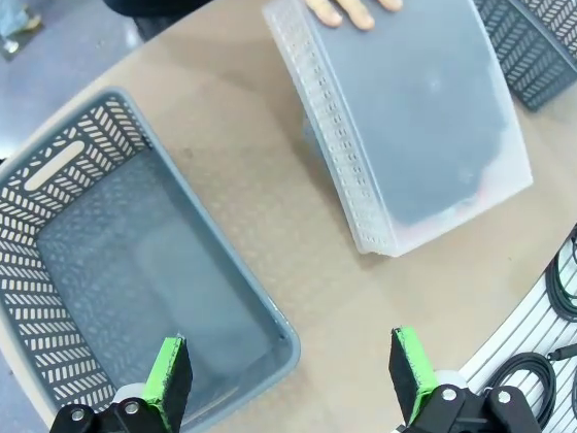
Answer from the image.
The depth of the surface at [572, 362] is 516mm.
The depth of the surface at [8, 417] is 1109mm.
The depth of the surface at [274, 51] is 469mm.
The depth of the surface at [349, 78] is 315mm.
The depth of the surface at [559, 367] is 514mm.
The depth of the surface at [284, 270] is 408mm.
